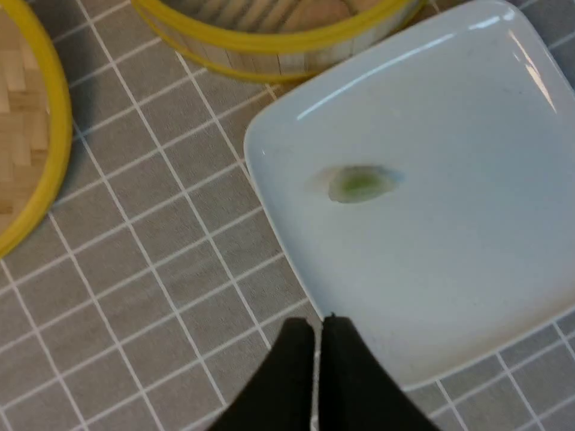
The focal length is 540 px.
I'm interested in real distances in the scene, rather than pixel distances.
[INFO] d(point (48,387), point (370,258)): 25 cm
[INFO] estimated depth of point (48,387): 40 cm
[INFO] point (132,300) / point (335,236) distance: 16 cm
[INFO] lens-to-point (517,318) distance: 39 cm
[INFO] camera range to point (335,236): 40 cm
